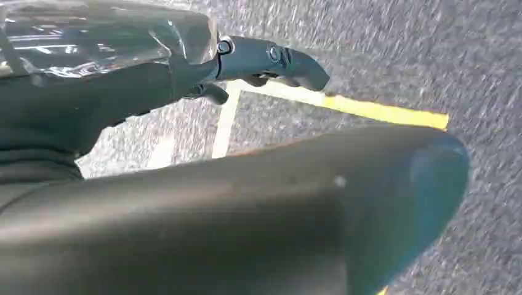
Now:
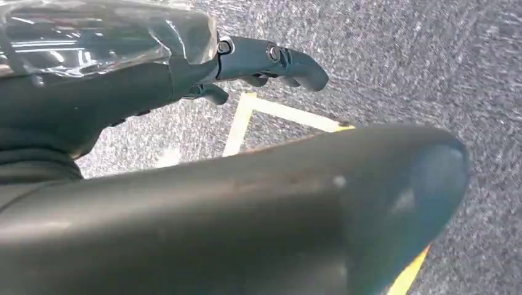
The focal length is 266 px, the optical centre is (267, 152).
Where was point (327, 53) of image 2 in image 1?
[308, 25]
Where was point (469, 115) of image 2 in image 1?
[451, 74]
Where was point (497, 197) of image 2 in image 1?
[483, 154]
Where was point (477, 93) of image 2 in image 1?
[457, 51]
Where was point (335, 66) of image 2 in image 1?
[317, 37]
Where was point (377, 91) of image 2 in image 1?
[359, 58]
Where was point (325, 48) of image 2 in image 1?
[306, 21]
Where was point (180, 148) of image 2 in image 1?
[174, 134]
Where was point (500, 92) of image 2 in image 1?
[479, 48]
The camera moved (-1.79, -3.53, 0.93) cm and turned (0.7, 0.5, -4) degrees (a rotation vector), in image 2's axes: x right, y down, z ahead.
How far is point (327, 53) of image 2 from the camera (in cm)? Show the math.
In image 1: (308, 25)
Lens distortion: small
Corrected for the turn = (308, 25) rotated by (-0.7, -0.5, 4) degrees = (314, 32)
Shift in y = 32 - 53 = -21 px
Pixels from centre = 32 - 152 = -120 px
Depth = (focal length * move down - pixels from centre * move ahead) / shift = (266 * (-3.53) - (-120) * 0.93) / (-21) = (-938.98 - (-111.6)) / (-21) = -827.38 / (-21) = 39.4 cm
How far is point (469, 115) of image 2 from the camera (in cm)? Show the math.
In image 1: (451, 74)
Lens distortion: small
Corrected for the turn = (451, 74) rotated by (-0.7, -0.5, 4) degrees = (452, 91)
Shift in y = 91 - 115 = -24 px
Pixels from centre = 91 - 152 = -61 px
Depth = (focal length * move down - pixels from centre * move ahead) / shift = (266 * (-3.53) - (-61) * 0.93) / (-24) = (-938.98 - (-56.73)) / (-24) = -882.25 / (-24) = 36.8 cm
